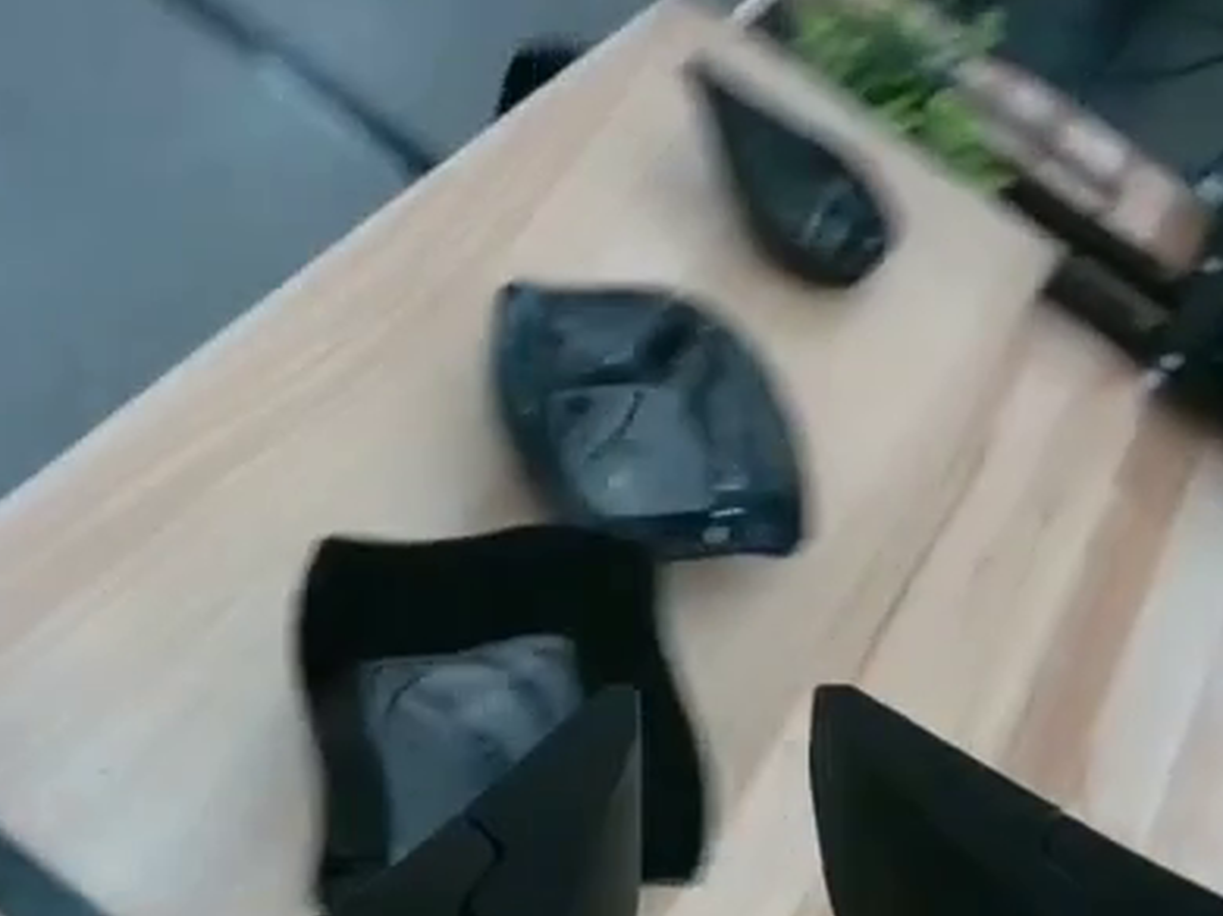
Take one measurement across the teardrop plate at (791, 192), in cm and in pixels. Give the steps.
Physical size ≈ 3.8 cm
Edges: (747, 222), (811, 137)
Apparent size = √((811 - 747)² + (222 - 137)²) = 106 px
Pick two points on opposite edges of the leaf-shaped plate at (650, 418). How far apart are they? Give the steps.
Physical size ≈ 8.1 cm
Edges: (506, 420), (788, 420)
Apparent size = 788 - 506 = 282 px
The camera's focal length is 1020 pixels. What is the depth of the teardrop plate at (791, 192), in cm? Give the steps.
Distance = focal length × physical size / apparent size = 1020 × 3.8 / 106 = 36.6 cm
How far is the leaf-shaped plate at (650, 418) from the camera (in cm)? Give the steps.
Distance = focal length × physical size / apparent size = 1020 × 8.1 / 282 = 29.3 cm
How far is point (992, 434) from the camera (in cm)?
55.9
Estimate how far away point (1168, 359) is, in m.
0.607
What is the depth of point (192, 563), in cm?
25.5
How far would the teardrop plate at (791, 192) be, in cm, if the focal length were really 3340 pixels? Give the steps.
Distance = focal length × physical size / apparent size = 3340 × 3.8 / 106 = 119.7 cm
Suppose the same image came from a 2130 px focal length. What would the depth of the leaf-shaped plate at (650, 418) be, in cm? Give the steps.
Distance = focal length × physical size / apparent size = 2130 × 8.1 / 282 = 61.2 cm
